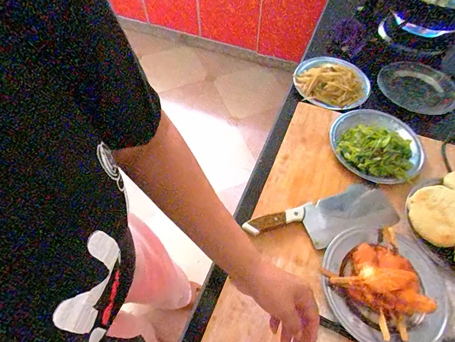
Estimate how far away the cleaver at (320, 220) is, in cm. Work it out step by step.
Edges: (249, 233), (381, 189)
Actual size ≈ 27.3 cm
Size in the image = √((381 - 249)² + (233 - 189)²) = 139 px
Focal length ≈ 280 px
Distance from the camera = focal length · actual size / size in the image = 280 · 27.3 / 139 = 55.0 cm
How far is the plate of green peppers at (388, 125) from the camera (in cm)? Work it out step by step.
Edges: (330, 147), (423, 147)
Actual size ≈ 20.9 cm
Size in the image = 423 - 330 = 93 px
Distance from the camera = focal length · actual size / size in the image = 280 · 20.9 / 93 = 62.9 cm
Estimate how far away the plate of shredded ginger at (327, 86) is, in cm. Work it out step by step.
Edges: (294, 70), (369, 96)
Actual size ≈ 21.5 cm
Size in the image = √((369 - 294)² + (96 - 70)²) = 79 px
Distance from the camera = focal length · actual size / size in the image = 280 · 21.5 / 79 = 76.2 cm
